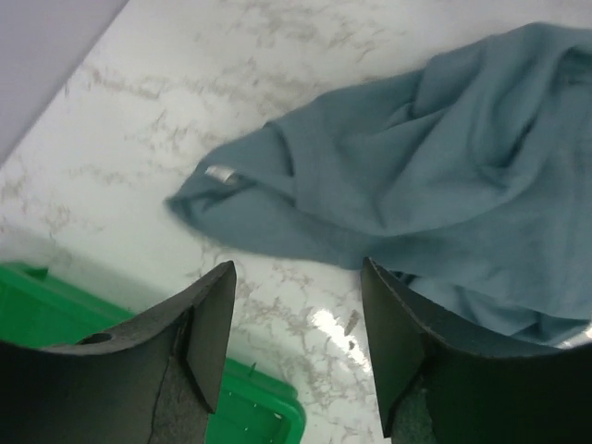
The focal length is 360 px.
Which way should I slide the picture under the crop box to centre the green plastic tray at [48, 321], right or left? right
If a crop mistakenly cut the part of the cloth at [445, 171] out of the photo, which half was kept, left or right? left
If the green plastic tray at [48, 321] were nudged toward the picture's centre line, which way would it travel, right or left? right
